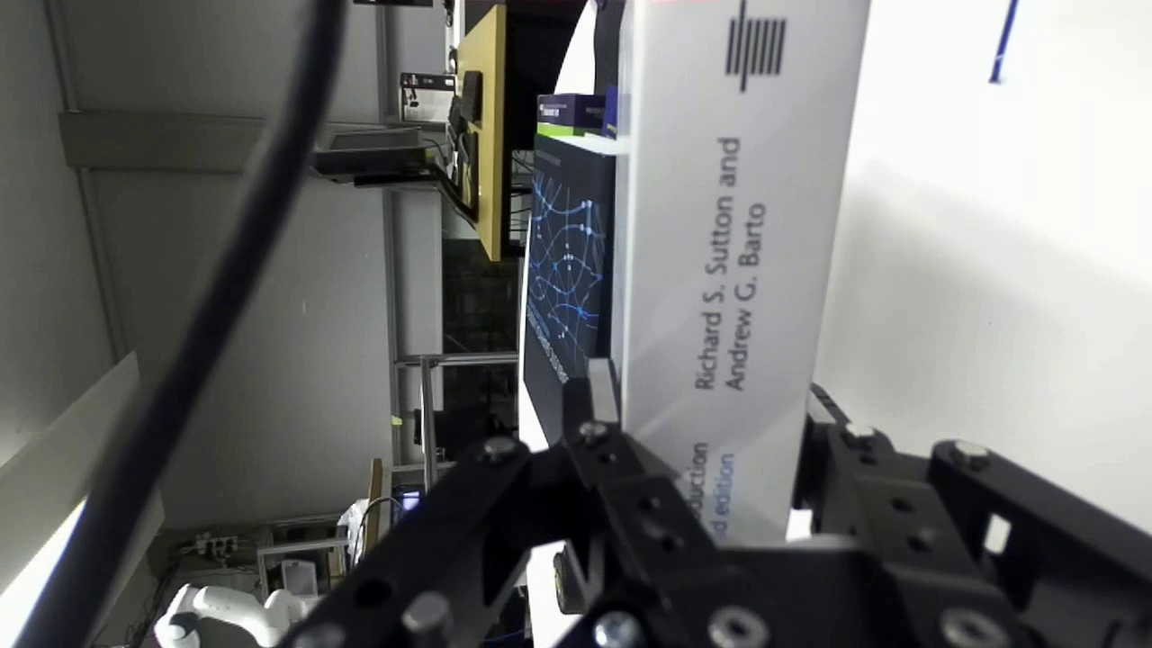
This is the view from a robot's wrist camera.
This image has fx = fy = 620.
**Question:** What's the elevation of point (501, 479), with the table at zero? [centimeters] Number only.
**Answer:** 18.0

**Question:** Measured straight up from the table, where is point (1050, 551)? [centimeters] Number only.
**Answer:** 9.8

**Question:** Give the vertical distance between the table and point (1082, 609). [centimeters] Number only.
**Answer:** 9.7

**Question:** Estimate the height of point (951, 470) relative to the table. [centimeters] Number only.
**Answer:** 9.9

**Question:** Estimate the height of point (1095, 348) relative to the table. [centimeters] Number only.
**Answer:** 0.0

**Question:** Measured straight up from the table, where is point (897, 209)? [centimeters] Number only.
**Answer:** 0.0

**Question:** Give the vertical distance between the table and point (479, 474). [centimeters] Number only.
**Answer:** 18.4

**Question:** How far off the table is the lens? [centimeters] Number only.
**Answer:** 19.5

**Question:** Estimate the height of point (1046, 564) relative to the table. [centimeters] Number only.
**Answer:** 9.8

